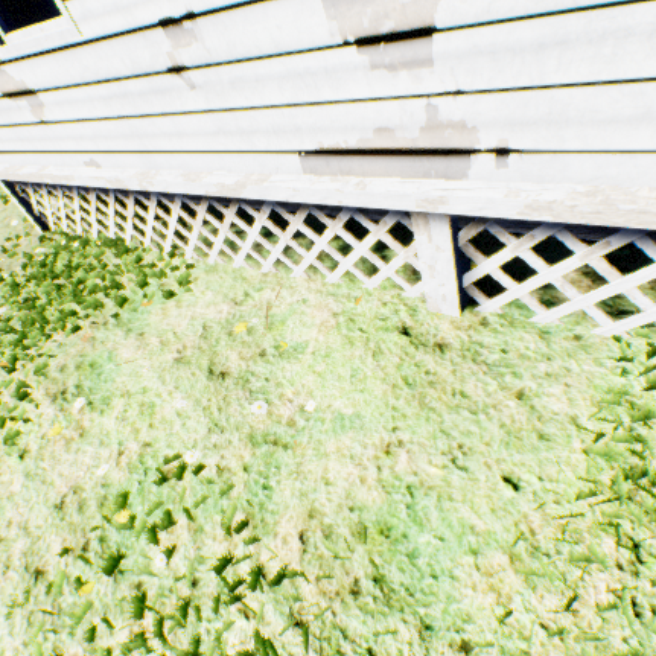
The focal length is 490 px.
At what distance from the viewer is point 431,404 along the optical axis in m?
2.59

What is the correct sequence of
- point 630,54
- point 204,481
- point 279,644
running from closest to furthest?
1. point 630,54
2. point 279,644
3. point 204,481

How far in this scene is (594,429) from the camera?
7.56 feet

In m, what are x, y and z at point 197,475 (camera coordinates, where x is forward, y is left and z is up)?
(2.62, 0.73, -0.82)

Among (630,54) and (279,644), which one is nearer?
(630,54)

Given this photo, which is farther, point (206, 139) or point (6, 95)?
point (6, 95)

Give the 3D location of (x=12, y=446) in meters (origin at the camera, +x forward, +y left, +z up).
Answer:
(3.14, 2.18, -0.82)

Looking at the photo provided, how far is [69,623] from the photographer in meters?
2.28

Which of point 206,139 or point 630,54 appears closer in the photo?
point 630,54

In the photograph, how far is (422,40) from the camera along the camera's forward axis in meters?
1.91

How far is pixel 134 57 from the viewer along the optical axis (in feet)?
8.85

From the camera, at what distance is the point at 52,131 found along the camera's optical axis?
373 centimetres

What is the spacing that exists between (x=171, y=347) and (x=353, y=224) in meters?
1.73

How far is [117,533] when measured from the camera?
2.53 meters

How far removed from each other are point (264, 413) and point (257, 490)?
464mm

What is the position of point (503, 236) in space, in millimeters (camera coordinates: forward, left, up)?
(2515, -849, 446)

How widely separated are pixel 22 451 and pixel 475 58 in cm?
342

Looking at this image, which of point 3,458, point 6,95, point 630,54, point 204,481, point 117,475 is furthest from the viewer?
point 6,95

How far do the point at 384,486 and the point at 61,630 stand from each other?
176 centimetres

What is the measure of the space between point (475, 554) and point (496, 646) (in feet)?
1.06

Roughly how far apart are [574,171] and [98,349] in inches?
132

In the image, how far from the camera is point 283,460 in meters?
2.61

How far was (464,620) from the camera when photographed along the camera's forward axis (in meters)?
1.90
